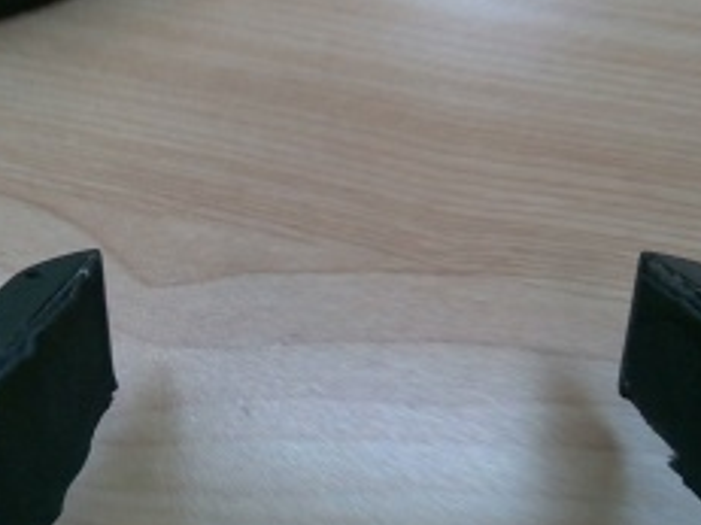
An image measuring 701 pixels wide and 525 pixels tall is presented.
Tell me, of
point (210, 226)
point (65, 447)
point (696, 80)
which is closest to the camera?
point (65, 447)

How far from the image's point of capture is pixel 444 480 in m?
0.105

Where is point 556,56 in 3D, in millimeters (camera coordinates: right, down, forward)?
(46, -46, 149)

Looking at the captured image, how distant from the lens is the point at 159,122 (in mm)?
136

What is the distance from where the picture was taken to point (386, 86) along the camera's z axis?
14.3cm

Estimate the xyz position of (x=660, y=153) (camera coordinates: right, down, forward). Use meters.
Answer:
(0.063, -0.022, 0.138)

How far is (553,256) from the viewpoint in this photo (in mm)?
125

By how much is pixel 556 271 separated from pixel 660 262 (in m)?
0.035

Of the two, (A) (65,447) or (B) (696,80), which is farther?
(B) (696,80)

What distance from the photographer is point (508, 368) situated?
0.115 meters

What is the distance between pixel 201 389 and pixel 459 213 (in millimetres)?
58

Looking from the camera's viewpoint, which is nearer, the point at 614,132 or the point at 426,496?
the point at 426,496

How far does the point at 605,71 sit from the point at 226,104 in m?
0.083

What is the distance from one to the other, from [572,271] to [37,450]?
0.094m

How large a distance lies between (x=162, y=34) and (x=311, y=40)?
0.113 feet

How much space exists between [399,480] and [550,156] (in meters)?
0.072

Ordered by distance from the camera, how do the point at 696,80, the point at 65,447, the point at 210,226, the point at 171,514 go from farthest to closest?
the point at 696,80, the point at 210,226, the point at 171,514, the point at 65,447

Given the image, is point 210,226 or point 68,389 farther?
point 210,226

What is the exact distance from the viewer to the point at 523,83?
145 mm

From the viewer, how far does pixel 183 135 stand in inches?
5.31

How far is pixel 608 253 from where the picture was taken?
12.6 cm

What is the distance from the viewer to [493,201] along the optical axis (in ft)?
0.428

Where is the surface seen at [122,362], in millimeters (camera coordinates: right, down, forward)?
(-39, 17, 112)
